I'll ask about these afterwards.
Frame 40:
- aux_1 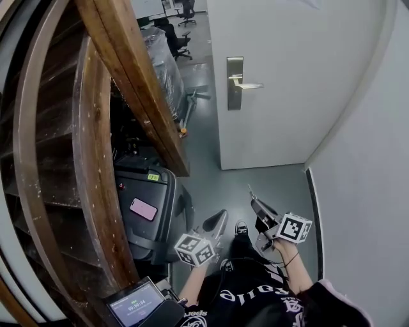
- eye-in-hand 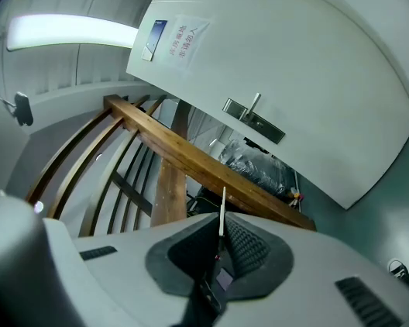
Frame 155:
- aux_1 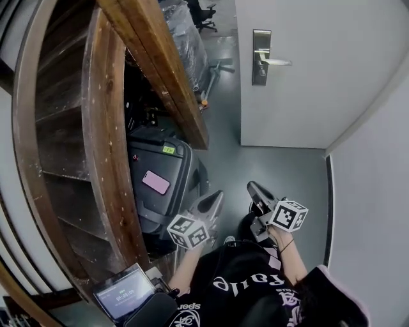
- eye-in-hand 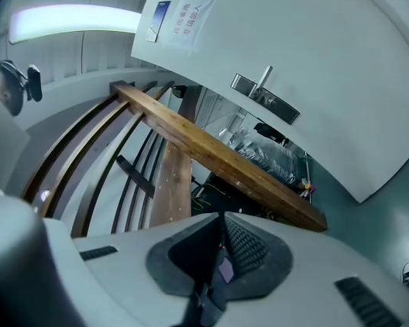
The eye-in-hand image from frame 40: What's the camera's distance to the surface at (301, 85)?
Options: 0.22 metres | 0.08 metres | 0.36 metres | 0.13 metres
0.36 metres

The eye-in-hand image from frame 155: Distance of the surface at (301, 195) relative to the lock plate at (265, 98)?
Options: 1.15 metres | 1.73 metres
1.15 metres

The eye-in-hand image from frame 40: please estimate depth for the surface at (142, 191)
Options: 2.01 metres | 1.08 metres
2.01 metres

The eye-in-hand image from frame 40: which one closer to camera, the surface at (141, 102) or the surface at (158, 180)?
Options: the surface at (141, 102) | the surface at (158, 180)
the surface at (158, 180)

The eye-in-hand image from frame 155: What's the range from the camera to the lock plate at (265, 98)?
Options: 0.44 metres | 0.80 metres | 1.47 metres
0.44 metres

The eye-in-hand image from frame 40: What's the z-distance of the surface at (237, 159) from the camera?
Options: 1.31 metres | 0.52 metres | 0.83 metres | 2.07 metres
1.31 metres

